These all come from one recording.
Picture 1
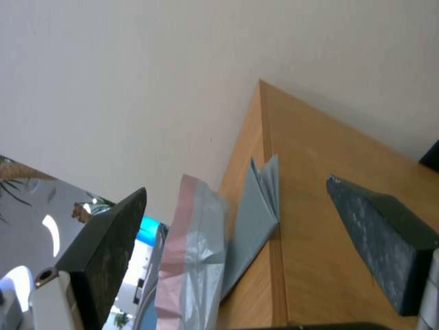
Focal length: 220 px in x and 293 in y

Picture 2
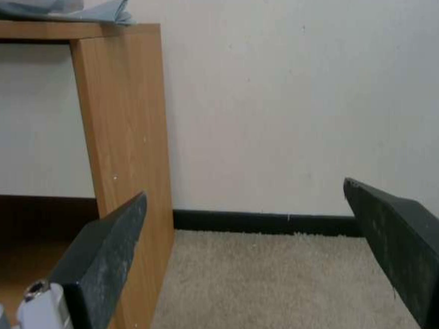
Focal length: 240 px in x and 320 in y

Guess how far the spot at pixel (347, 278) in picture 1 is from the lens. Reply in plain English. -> Looking through the camera, the spot at pixel (347, 278) in picture 1 is about 0.205 metres away.
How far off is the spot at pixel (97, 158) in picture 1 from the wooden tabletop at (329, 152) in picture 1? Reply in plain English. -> Going straight from the wooden tabletop at (329, 152) in picture 1 to the spot at pixel (97, 158) in picture 1 covers 0.550 metres.
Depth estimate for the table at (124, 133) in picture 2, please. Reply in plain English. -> Judging by eye, the table at (124, 133) in picture 2 is 0.400 metres from the camera.
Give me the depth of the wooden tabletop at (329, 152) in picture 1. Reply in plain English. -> The estimated depth of the wooden tabletop at (329, 152) in picture 1 from the camera is 0.346 metres.
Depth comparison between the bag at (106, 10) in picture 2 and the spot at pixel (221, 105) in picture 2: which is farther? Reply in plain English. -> Checking the bag at (106, 10) in picture 2 against the spot at pixel (221, 105) in picture 2, the farther from the camera turns out to be the spot at pixel (221, 105) in picture 2.
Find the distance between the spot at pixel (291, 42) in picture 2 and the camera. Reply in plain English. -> The camera sees the spot at pixel (291, 42) in picture 2 at a depth of 0.627 metres.
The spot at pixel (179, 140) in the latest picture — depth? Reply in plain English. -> The estimated depth of the spot at pixel (179, 140) in the latest picture from the camera is 0.719 metres.
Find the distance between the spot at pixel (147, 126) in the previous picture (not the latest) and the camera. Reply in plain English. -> In camera coordinates, the spot at pixel (147, 126) in the previous picture (not the latest) has a depth of 0.533 metres.
